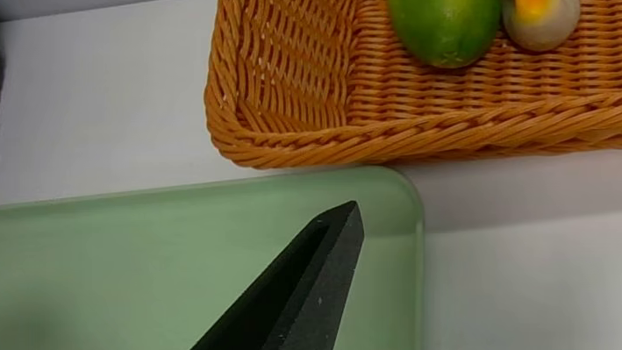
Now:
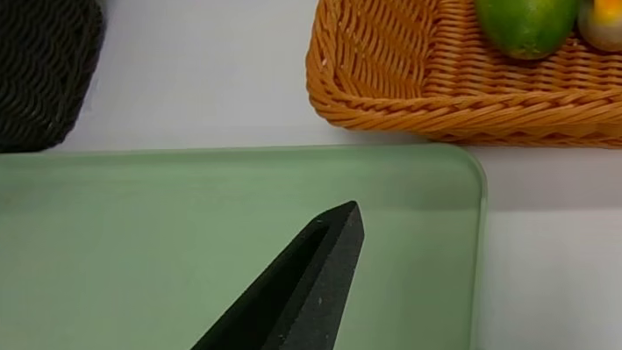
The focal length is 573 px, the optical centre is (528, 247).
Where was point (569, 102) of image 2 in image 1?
[488, 120]
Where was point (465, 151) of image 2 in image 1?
[396, 172]
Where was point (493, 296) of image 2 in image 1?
[438, 324]
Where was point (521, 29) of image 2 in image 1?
[439, 38]
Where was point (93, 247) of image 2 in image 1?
[8, 310]
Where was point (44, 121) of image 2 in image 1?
out of view
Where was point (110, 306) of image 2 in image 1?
out of view
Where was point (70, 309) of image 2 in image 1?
out of view
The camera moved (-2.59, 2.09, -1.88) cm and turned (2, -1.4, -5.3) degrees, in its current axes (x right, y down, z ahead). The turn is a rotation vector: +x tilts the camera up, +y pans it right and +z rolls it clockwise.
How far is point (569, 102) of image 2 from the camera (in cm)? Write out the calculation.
In image 1: (488, 120)
Lens distortion: small
With the camera's turn undone = (488, 120) rotated by (-2, 1.4, 5.3) degrees = (513, 138)
Shift in x = 513 - 569 = -56 px
Pixels from centre = 513 - 528 = -15 px
Depth = (focal length · move right - pixels from centre · move ahead) / shift = (573 · (-2.59) - (-15) · (-1.88)) / (-56) = (-1484.07 - 28.2) / (-56) = -1512.27 / (-56) = 27.0 cm
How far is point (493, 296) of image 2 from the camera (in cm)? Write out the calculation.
In image 1: (438, 324)
Lens distortion: small
With the camera's turn undone = (438, 324) rotated by (-2, 1.4, 5.3) degrees = (444, 336)
Shift in x = 444 - 493 = -49 px
Pixels from centre = 444 - 528 = -84 px
Depth = (focal length · move right - pixels from centre · move ahead) / shift = (573 · (-2.59) - (-84) · (-1.88)) / (-49) = (-1484.07 - 157.92) / (-49) = -1641.99 / (-49) = 33.5 cm
